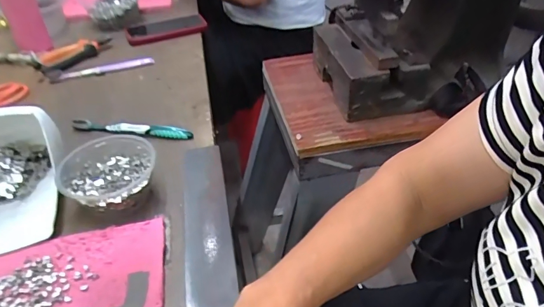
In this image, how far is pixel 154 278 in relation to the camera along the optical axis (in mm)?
384

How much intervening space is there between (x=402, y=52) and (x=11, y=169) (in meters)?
0.560

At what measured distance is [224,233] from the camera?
1.386 ft

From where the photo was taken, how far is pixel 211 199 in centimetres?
45.9

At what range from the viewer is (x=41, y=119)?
474 mm

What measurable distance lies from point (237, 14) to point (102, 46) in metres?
0.521

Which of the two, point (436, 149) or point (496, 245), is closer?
point (496, 245)

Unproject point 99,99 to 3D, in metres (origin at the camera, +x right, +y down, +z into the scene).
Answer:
(-0.289, -0.090, 0.669)

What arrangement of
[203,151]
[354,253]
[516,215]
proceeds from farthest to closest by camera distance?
1. [203,151]
2. [354,253]
3. [516,215]

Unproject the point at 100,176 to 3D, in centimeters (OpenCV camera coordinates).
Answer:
(-20.5, 2.8, 47.8)

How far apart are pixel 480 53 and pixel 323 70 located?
28.2 centimetres

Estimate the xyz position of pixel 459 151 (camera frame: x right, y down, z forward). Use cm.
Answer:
(16.0, -0.1, 33.9)

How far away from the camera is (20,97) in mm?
668

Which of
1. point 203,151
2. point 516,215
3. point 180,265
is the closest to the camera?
point 516,215

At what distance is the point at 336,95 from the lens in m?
0.678

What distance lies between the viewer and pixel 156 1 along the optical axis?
1.051m

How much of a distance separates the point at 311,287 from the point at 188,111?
0.391 m

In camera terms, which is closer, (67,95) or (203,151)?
(203,151)

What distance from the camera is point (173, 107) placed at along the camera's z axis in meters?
0.654

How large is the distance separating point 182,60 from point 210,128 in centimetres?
25.5

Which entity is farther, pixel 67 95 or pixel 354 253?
pixel 67 95

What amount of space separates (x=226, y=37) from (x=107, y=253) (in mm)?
837

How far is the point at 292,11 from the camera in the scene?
119.3cm
